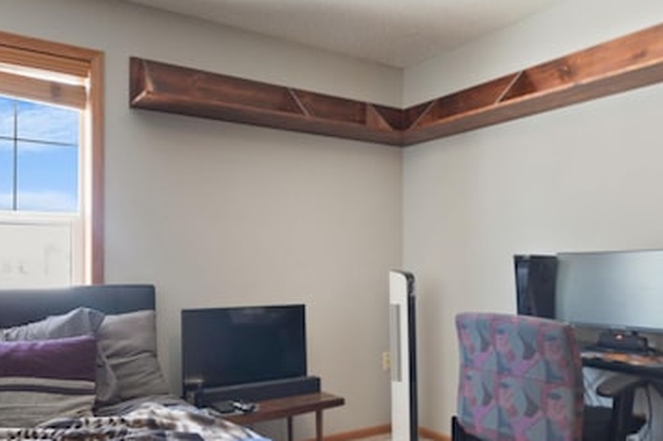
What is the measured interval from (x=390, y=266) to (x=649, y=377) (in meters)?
2.07

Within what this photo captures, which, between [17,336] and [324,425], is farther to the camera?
[324,425]

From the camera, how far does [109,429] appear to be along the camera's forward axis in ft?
6.16

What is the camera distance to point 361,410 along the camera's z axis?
394 centimetres

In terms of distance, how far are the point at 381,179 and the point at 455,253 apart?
0.77 metres

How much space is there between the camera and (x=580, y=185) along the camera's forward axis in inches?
128

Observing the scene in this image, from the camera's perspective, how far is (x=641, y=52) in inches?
111

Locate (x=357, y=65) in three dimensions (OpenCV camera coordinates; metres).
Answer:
(0.17, -1.09, 4.14)

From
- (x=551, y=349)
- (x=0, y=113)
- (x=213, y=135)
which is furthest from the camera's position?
(x=213, y=135)

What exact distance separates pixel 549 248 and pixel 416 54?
5.43 feet

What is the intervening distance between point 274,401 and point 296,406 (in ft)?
0.49

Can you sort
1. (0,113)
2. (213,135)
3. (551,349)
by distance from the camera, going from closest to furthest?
1. (551,349)
2. (0,113)
3. (213,135)

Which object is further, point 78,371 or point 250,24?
point 250,24

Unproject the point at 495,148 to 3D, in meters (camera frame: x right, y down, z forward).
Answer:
(1.02, -0.44, 3.70)

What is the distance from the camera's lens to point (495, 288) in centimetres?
362

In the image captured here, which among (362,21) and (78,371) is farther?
(362,21)

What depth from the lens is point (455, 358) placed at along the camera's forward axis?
384cm

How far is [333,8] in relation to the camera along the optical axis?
3.36 metres

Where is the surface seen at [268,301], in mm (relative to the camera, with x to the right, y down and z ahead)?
(-410, 528, 3613)

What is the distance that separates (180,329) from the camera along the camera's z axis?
10.6ft

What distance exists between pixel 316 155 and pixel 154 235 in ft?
4.16

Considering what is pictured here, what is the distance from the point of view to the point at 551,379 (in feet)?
7.15

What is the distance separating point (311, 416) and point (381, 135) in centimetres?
194
